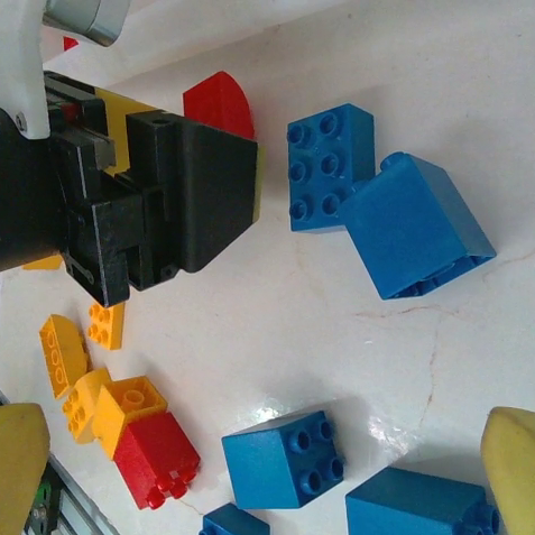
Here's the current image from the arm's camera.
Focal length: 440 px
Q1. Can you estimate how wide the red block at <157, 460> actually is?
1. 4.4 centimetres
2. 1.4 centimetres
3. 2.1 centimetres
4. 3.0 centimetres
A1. 1

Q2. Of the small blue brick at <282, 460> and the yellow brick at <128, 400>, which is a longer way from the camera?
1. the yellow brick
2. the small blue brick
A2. 1

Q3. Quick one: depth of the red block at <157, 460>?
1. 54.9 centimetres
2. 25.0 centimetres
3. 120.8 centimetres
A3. 2

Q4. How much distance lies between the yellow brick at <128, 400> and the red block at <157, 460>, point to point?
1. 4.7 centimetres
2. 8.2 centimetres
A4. 1

